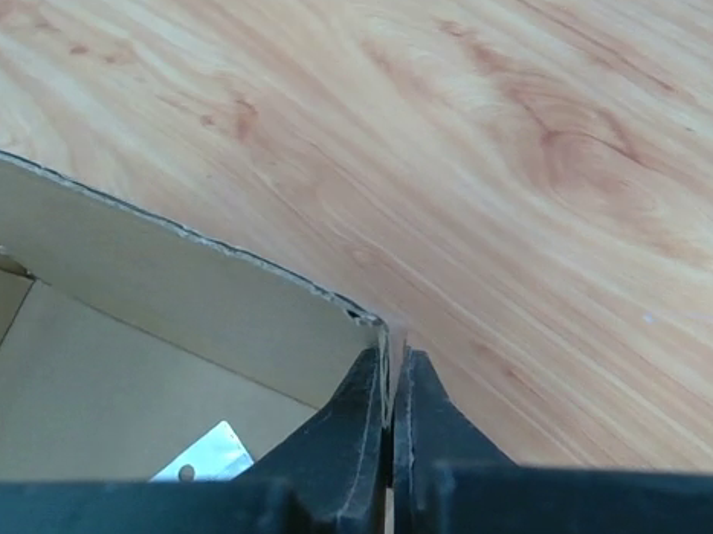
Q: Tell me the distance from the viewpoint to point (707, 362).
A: roughly 27.4 cm
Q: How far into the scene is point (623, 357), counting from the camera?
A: roughly 28.0 cm
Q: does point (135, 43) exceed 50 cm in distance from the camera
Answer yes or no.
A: no
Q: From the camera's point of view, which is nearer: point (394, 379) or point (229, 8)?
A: point (394, 379)
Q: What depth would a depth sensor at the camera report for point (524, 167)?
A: roughly 31.9 cm
